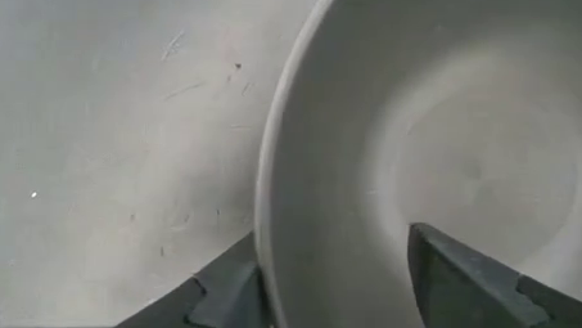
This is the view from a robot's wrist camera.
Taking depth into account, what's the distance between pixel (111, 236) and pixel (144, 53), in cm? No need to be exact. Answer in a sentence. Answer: The segment joining pixel (111, 236) and pixel (144, 53) has a length of 7 centimeters.
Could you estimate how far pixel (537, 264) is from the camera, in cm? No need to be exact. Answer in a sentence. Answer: Relative to the camera, pixel (537, 264) sits at a depth of 15 centimeters.
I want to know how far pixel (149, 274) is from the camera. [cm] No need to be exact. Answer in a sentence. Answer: Measured from the camera, pixel (149, 274) is 17 centimeters away.
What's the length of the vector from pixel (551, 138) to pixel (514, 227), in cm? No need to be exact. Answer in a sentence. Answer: The distance from pixel (551, 138) to pixel (514, 227) is 4 centimeters.
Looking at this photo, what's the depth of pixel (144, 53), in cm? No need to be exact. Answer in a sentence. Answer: The distance between the lens and pixel (144, 53) is 16 centimeters.
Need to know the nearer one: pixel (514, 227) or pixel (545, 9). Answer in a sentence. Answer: Measured from the camera, the closer of pixel (514, 227) and pixel (545, 9) is pixel (545, 9).
